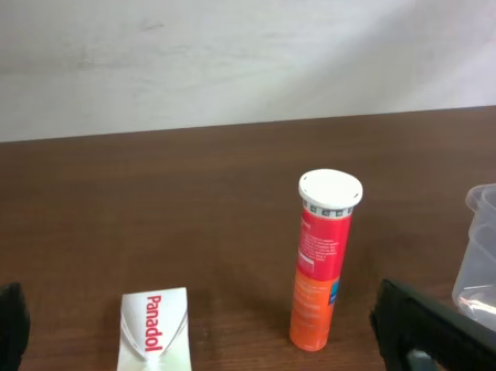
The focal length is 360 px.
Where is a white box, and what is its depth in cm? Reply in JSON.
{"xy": [155, 309], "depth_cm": 26.3}
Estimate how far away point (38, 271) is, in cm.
34.7
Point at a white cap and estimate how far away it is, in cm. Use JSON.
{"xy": [329, 188], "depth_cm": 20.0}
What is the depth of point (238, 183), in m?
0.46
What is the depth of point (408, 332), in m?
0.08
